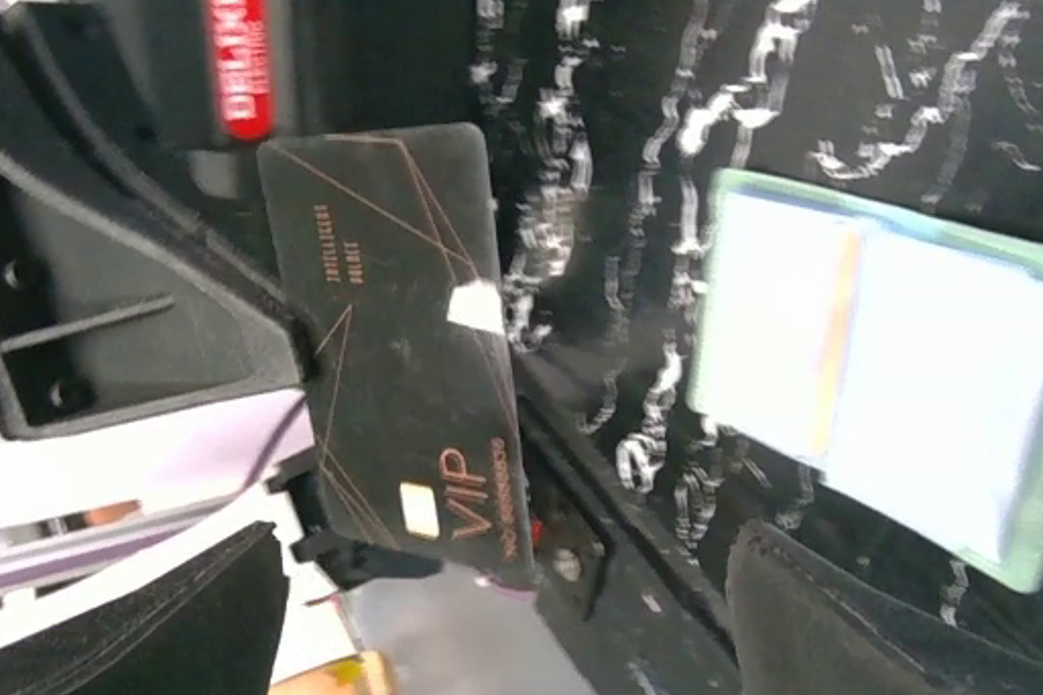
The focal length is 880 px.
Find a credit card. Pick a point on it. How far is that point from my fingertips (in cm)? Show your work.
Where the fingertips would meet: at (504, 532), depth ≈ 14.9 cm
Credit card: at (409, 338), depth ≈ 16.2 cm
Ahead = object depth - fingertip depth = 16.2 - 14.9 = 1.3 cm
Right of the fingertips ≈ -1.8 cm
Down from the fingertips ≈ -3.4 cm
Distance = sqrt(ahead^2 + right^2 + down^2) = sqrt(1.3^2 + (-1.8)^2 + (-3.4)^2) = 4.1 cm
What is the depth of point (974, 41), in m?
0.254
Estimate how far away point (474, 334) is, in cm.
15.5
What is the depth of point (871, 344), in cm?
29.4
